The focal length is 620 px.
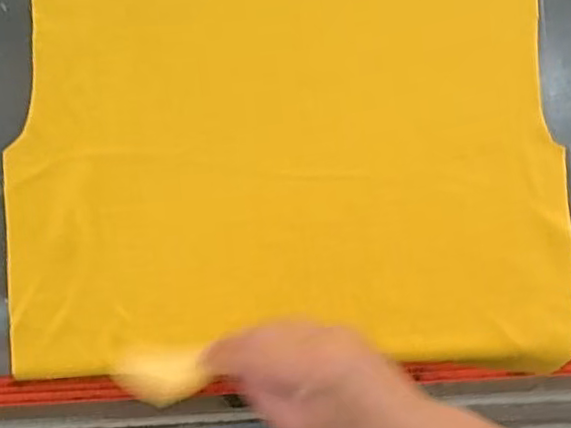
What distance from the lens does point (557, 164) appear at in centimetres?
53.5

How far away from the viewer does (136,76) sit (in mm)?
497

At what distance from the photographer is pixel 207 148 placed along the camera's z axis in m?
0.502

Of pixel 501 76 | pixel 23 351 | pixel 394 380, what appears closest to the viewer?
pixel 394 380

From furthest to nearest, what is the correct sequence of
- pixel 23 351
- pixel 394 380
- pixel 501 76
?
pixel 501 76 > pixel 23 351 > pixel 394 380

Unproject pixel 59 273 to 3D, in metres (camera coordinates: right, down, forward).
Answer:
(-0.175, 0.046, 0.483)

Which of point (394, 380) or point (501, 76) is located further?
point (501, 76)

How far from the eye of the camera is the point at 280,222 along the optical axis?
51.2cm

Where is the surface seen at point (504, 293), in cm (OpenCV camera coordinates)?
(18.3, 6.6, 51.9)

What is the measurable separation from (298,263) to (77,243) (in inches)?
6.89

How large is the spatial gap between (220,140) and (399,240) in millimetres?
166

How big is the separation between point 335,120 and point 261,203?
0.089m

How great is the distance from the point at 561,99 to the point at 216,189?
31.0 cm

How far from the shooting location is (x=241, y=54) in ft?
1.637

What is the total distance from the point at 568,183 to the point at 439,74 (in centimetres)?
14.8

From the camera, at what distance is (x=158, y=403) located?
1.197ft

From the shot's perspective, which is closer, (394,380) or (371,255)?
(394,380)

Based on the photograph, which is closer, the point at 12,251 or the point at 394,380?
the point at 394,380

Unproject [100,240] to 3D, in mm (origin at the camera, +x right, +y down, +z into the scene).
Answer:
(-145, 21, 489)

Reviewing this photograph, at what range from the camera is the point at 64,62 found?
0.498m

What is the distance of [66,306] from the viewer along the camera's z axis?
481mm

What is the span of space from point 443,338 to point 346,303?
0.086m

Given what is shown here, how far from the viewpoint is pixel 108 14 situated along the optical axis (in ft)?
1.650
